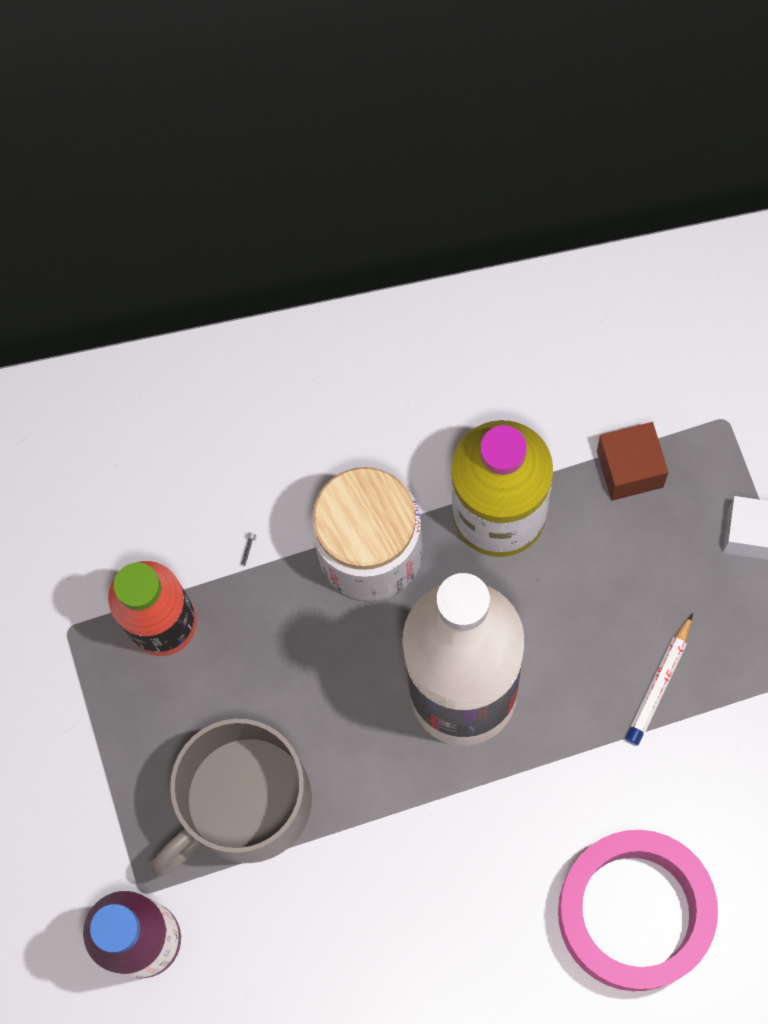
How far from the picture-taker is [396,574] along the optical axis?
138.2cm

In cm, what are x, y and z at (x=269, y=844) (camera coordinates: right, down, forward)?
(-7.6, 22.2, 132.8)

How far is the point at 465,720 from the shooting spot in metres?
1.304

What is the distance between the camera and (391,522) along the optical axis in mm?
1350

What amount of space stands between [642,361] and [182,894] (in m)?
0.514

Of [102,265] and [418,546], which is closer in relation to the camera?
[418,546]

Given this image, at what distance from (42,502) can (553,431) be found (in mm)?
382

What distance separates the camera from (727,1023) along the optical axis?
135.3 centimetres

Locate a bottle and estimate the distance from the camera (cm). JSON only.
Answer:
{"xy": [463, 660], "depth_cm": 119.7}

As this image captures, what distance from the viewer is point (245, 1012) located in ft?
4.488

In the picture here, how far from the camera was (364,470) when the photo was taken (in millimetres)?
1361

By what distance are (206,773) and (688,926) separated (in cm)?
35.2

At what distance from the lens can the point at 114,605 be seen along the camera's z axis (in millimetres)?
1352

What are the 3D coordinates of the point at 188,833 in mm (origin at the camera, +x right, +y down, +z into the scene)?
(-131, 216, 1335)

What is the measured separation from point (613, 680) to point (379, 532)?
0.210 metres

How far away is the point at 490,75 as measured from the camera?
5.477ft

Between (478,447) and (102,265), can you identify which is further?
(102,265)
